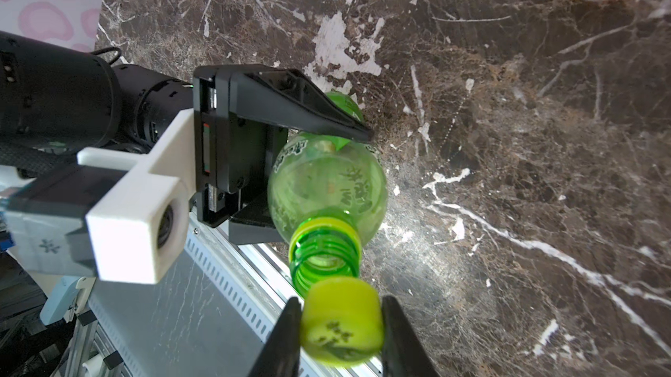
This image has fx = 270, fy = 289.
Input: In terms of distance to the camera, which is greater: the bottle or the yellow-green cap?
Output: The bottle
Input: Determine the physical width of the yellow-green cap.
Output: 2.5 cm
